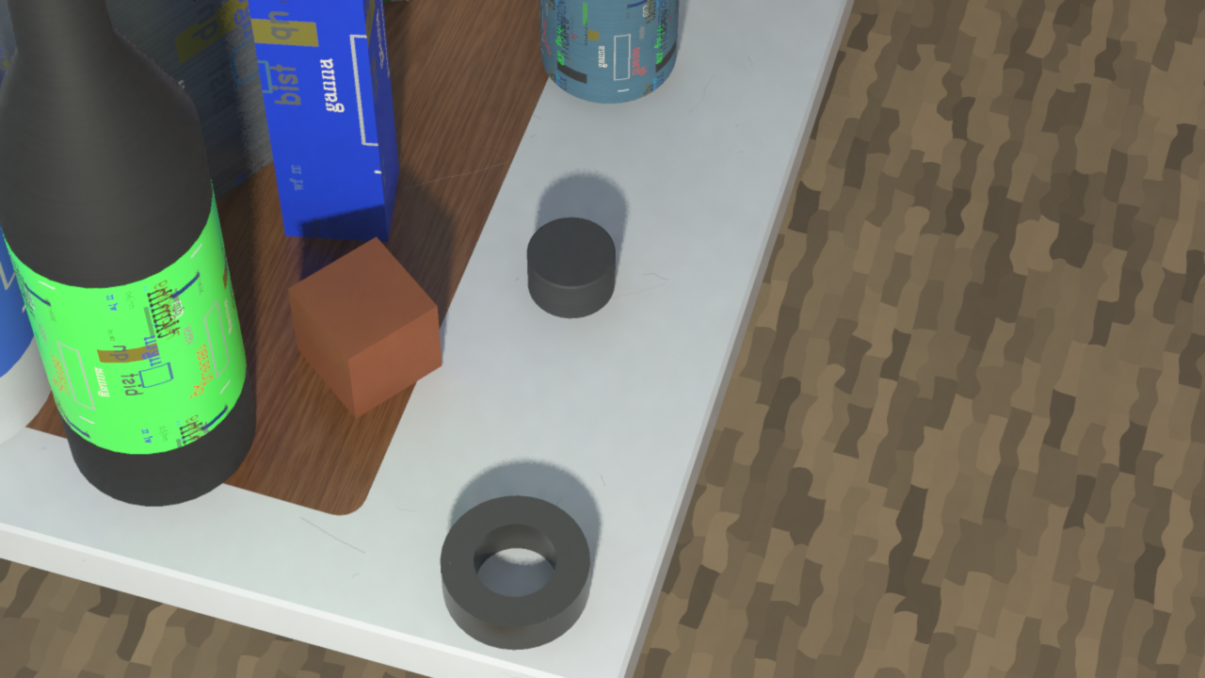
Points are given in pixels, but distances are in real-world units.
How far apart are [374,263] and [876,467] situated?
3.033 feet

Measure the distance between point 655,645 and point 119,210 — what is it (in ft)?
3.305

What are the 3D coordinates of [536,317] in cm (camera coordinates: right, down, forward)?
(-2.8, -0.9, 108.3)

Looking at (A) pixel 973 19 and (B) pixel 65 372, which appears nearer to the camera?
(B) pixel 65 372

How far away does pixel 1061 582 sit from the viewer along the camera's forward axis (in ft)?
6.098

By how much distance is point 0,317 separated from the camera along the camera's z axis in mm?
994

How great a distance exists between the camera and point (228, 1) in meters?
1.033

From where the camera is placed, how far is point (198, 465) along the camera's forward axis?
3.331ft

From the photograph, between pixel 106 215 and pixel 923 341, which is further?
pixel 923 341

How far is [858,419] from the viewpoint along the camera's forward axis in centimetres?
193.6

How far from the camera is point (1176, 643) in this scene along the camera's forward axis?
1.831 metres

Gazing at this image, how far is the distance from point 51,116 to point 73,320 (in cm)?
9.8

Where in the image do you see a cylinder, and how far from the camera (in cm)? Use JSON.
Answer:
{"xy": [570, 267], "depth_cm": 107.0}

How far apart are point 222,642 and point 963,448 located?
0.561 metres

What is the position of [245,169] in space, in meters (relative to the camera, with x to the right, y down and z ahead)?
(-0.154, -0.073, 1.116)

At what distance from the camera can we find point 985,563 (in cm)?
186.7

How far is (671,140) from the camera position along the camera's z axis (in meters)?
1.137

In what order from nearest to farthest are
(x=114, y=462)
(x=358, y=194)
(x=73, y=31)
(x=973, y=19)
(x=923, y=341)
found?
1. (x=73, y=31)
2. (x=114, y=462)
3. (x=358, y=194)
4. (x=923, y=341)
5. (x=973, y=19)
